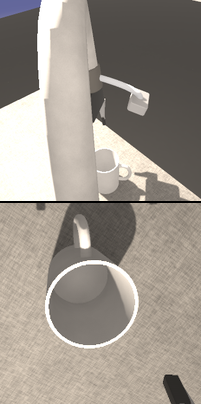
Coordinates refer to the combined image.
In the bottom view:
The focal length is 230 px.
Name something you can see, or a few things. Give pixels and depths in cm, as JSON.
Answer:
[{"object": "mug", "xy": [88, 294], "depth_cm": 31.1}]

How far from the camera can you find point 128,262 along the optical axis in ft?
1.02

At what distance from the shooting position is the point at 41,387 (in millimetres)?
356

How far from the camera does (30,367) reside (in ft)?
1.11

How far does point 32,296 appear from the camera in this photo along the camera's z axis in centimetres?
30.0
